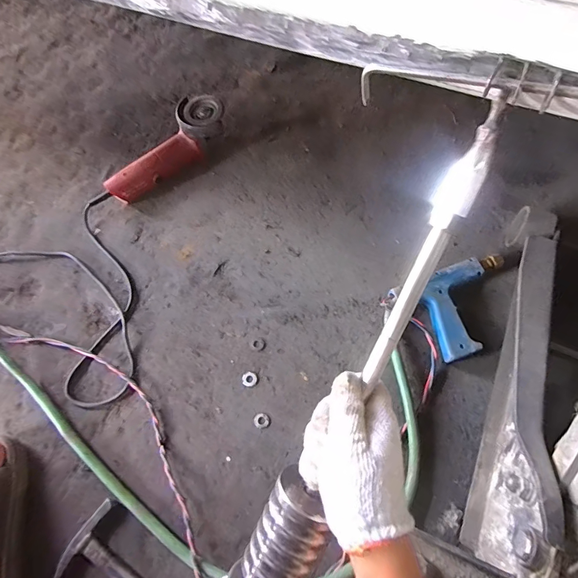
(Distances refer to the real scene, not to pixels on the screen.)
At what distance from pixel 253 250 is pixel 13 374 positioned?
0.47 m

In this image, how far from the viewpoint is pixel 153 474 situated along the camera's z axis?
59.8 cm

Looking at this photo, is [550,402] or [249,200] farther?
[249,200]

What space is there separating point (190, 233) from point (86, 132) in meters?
0.38

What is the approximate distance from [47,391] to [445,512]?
2.193 feet

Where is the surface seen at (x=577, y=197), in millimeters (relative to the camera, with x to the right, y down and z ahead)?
(563, -178, 751)

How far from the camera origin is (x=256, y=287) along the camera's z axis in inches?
28.08

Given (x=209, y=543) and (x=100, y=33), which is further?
(x=100, y=33)

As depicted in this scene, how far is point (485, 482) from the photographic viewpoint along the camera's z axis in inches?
21.74

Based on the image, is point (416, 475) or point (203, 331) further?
point (203, 331)

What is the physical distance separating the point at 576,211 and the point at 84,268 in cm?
96.3

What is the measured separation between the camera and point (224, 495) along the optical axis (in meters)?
0.59

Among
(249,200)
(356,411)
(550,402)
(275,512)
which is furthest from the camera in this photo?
(249,200)

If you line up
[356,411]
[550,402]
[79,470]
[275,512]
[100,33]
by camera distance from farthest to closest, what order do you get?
[100,33], [79,470], [550,402], [275,512], [356,411]

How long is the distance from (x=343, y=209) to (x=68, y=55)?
2.626 ft

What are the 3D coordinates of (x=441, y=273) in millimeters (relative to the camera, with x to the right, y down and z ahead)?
(267, -28, 674)

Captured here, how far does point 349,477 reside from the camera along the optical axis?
0.935ft

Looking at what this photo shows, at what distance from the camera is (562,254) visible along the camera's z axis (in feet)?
2.32

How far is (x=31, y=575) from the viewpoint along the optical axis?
539 mm

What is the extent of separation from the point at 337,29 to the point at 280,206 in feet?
1.62

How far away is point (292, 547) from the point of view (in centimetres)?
34.5

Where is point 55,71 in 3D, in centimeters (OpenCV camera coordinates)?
(-57.2, -53.1, 94.1)

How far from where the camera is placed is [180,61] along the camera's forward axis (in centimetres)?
92.6
